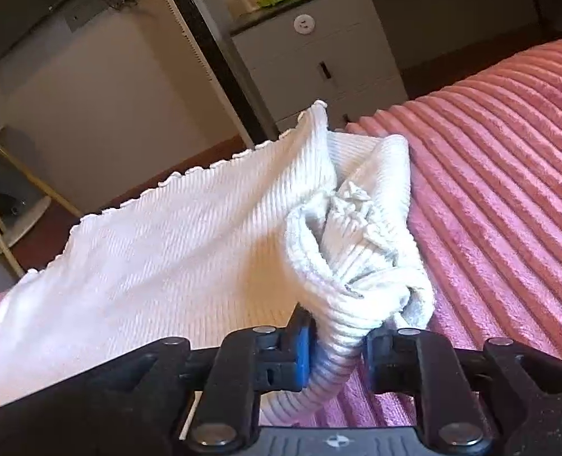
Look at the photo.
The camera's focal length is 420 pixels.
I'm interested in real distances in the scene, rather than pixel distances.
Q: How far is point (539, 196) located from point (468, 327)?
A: 7.6 cm
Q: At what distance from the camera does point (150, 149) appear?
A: 177.4 cm
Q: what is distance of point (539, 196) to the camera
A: 16.4 cm
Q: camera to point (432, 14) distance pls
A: 134.2 cm
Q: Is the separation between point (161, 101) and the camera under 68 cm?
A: No
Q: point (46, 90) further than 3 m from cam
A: No
